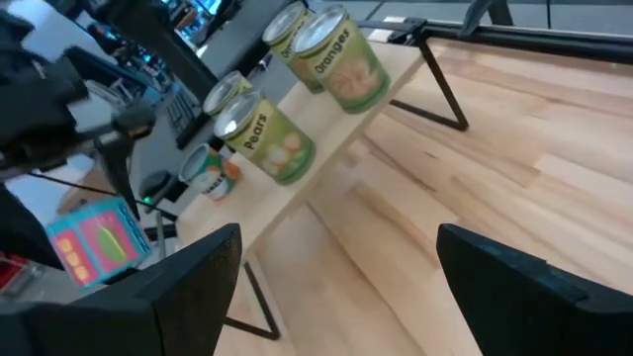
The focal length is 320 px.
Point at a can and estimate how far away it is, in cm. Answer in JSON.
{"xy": [330, 44], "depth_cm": 31.0}
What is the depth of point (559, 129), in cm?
37.1
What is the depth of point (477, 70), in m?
0.50
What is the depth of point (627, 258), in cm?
27.6
